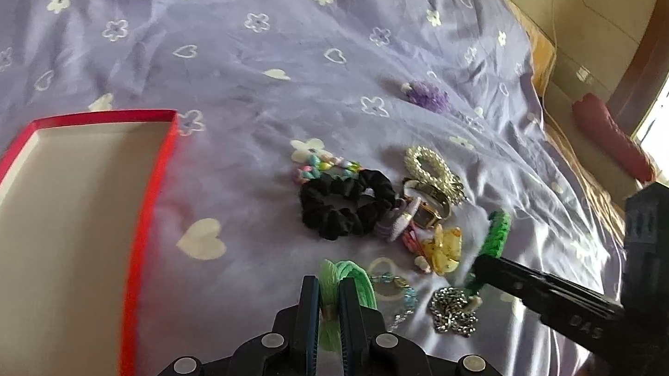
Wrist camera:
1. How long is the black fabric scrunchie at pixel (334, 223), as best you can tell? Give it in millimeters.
82mm
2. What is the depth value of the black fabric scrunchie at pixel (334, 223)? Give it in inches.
8.6in
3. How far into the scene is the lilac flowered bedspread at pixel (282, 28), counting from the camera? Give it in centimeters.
41.7cm
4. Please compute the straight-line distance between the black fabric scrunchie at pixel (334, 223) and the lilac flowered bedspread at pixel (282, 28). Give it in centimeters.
39.1cm
